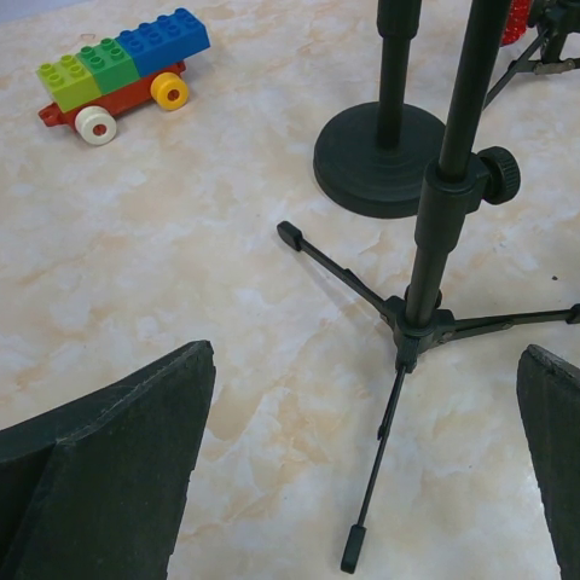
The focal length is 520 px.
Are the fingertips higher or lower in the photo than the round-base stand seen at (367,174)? lower
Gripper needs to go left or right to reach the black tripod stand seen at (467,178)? right
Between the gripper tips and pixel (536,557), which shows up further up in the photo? the gripper tips
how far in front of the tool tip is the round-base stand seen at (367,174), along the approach roughly 22.3 centimeters
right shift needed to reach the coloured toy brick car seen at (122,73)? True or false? false
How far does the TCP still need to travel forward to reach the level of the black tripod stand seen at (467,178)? roughly 6.8 centimeters
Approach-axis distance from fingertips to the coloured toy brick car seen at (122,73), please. roughly 30.1 centimeters
